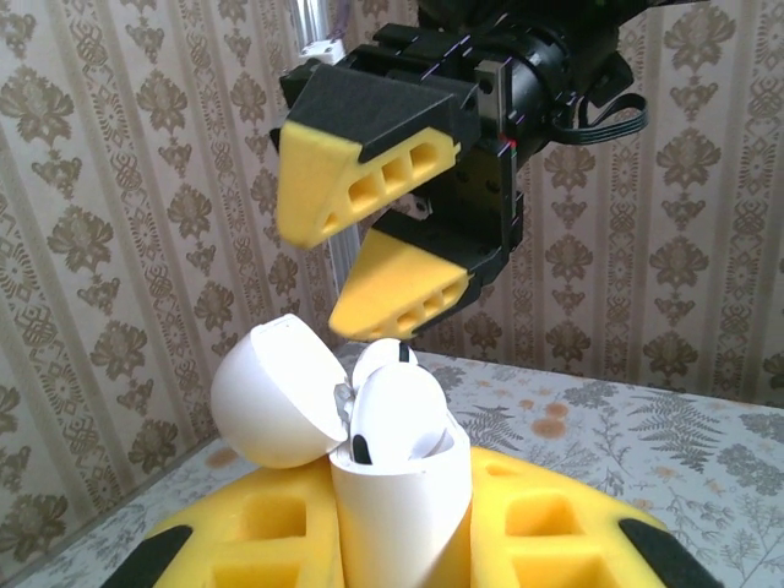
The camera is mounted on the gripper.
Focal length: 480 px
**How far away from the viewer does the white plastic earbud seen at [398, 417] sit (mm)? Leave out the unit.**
70

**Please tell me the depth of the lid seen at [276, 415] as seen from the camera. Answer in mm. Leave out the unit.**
62

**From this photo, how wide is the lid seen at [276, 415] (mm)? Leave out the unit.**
21

